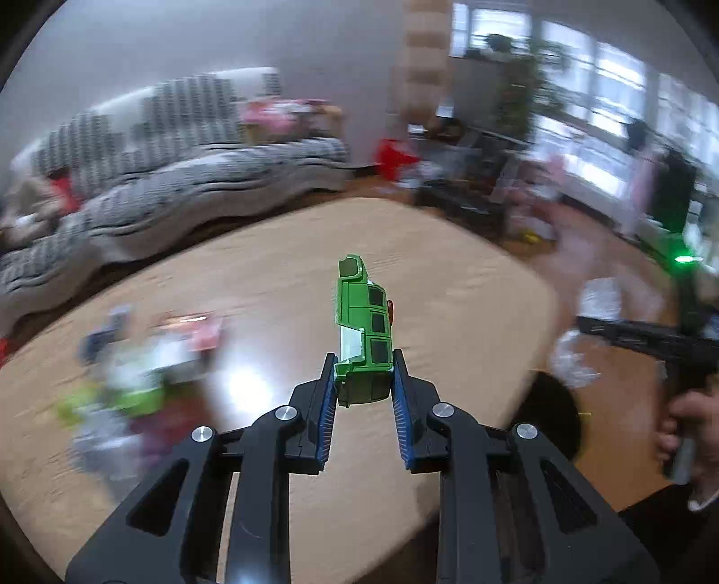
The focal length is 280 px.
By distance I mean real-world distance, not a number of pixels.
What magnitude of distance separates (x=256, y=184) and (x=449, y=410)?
986mm

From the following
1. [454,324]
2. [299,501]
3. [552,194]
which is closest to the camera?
[299,501]

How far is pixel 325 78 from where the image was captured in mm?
1452

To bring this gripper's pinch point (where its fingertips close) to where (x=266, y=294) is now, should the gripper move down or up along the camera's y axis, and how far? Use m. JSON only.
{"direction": "up", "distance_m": 0.030}

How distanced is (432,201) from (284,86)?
1.150 metres

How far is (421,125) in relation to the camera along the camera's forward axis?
7.055 ft

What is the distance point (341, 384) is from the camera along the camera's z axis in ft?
0.349

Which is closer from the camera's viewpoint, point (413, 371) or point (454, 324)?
point (413, 371)

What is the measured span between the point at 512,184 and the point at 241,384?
1.701 meters

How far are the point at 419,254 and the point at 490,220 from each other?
107.6 cm

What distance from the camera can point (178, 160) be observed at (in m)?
0.996

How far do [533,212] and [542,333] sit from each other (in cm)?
178.6

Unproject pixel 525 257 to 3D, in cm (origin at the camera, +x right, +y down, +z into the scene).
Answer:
(93.3, -19.2, 135.7)

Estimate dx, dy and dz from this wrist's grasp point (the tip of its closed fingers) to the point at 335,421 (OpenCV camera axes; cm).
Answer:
(-2.2, 8.2, 9.7)

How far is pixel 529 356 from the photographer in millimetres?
286

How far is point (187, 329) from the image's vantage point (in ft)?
0.978

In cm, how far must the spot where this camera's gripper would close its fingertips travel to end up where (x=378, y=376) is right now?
2.5

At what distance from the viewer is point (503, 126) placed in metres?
1.943

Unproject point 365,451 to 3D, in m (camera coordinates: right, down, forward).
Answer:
(0.004, 0.136, 0.206)

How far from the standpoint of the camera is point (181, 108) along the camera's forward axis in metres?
0.918

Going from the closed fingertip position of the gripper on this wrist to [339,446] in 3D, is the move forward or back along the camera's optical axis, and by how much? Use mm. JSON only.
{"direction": "forward", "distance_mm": 78}

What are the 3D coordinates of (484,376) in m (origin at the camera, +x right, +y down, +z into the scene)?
(0.134, 0.092, 0.268)

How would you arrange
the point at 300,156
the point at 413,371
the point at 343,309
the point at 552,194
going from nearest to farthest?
the point at 343,309 → the point at 413,371 → the point at 300,156 → the point at 552,194

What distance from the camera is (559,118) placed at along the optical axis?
1985 mm

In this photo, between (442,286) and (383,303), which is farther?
(442,286)

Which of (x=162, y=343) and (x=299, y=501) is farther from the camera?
(x=162, y=343)

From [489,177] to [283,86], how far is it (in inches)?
52.23
